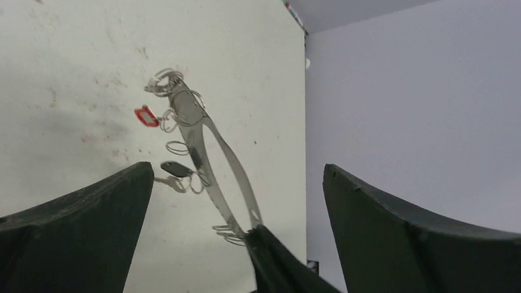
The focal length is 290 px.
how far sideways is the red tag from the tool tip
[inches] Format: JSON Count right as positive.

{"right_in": -5.0}

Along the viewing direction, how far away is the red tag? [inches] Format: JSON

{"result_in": 14.6}

